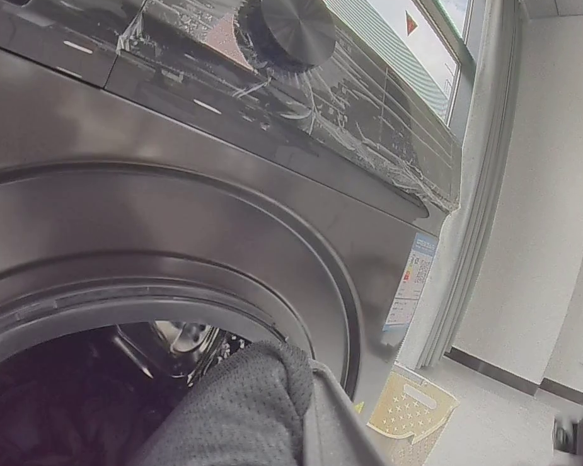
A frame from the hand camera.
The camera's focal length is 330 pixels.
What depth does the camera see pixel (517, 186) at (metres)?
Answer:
2.07 m
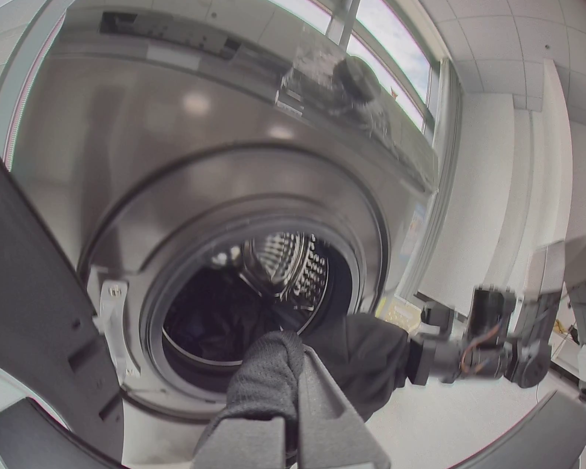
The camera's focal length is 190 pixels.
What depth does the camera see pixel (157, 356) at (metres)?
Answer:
0.16 m
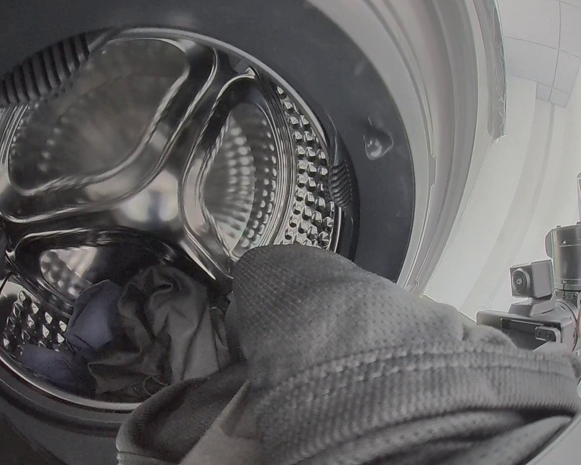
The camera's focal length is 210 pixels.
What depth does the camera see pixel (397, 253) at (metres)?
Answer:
0.14 m
